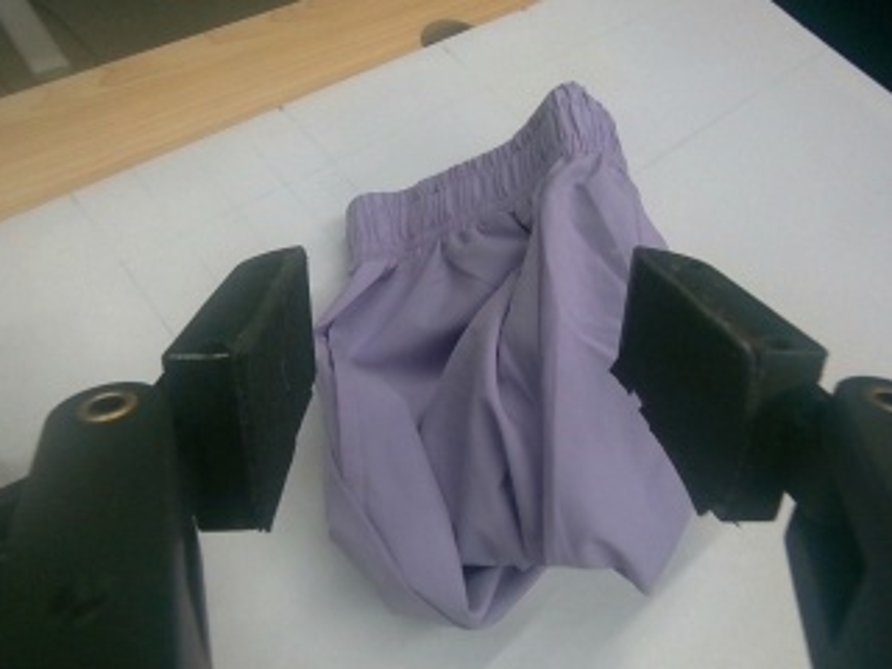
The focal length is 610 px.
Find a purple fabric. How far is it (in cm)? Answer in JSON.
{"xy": [500, 475], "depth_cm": 19.5}
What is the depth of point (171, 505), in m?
0.060
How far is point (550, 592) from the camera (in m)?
0.244
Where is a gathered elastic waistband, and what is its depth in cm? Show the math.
Pixel: (400, 221)
Edges: (350, 223), (609, 120)
Size in pixels = √((609 − 350)² + (223 − 120)²) = 279 px
Physical size ≈ 12.2 cm
Depth = focal length × physical size / size in pixels = 610 × 12.2 / 279 = 26.7 cm
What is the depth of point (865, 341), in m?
0.339
